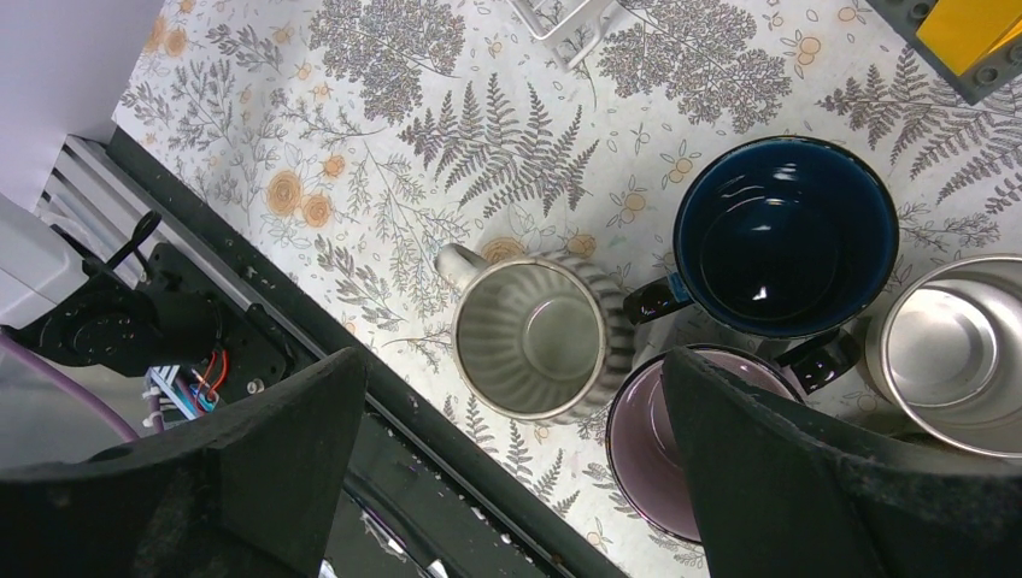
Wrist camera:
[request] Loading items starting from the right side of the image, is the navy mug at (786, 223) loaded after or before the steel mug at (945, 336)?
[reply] After.
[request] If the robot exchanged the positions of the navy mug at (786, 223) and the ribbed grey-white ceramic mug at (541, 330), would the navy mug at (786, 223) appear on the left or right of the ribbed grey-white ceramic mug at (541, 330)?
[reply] Left.
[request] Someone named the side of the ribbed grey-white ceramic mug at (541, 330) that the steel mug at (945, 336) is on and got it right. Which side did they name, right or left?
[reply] Right.
